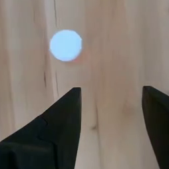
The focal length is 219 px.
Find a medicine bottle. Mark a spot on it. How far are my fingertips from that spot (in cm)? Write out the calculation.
Where the fingertips would meet: pixel (117, 98), depth ≈ 10.9 cm
Medicine bottle: pixel (65, 45), depth ≈ 17.8 cm
Forward = object depth − fingertip depth = 17.8 − 10.9 = 6.9 cm
Right of the fingertips ≈ -3.5 cm
Down from the fingertips ≈ -3.1 cm
Total distance = √(forward² + right² + down²) = √(6.9² + (-3.5)² + (-3.1)²) = 8.3 cm
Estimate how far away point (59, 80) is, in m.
0.237
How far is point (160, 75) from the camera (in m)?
0.241
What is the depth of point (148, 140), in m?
0.236
